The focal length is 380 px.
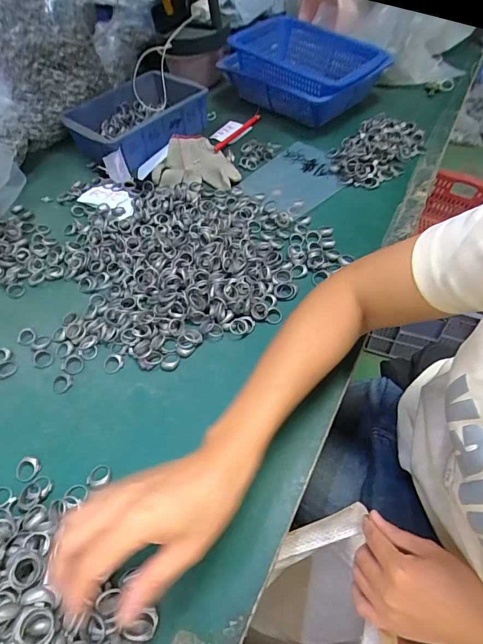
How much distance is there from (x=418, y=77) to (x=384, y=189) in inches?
15.37

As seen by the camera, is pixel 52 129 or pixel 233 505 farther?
pixel 52 129

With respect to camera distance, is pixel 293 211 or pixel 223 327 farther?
pixel 293 211

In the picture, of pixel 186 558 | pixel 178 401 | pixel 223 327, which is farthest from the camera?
pixel 223 327

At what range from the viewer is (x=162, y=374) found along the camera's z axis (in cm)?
44.3

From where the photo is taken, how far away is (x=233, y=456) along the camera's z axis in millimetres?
285

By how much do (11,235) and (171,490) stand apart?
54.8 centimetres

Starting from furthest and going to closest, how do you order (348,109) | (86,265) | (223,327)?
(348,109)
(86,265)
(223,327)

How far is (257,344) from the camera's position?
459 millimetres

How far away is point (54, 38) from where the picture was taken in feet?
2.507

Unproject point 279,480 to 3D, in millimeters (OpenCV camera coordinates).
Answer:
(36, 150, 363)

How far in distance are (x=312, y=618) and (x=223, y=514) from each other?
376 millimetres

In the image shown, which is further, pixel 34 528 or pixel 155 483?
pixel 34 528

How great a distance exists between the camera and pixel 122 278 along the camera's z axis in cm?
53.5

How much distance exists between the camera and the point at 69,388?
0.449m

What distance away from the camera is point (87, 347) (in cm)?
47.8

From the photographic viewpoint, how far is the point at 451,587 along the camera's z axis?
294 millimetres

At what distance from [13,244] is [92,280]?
17.8 cm

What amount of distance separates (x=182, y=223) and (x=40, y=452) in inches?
14.43

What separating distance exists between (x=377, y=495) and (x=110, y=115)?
0.844 meters

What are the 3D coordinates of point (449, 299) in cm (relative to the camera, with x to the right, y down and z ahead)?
(16.6, -1.8, 30.6)

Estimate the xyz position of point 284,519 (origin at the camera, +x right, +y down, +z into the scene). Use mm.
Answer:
(39, 179, 348)

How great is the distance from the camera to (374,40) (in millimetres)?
802
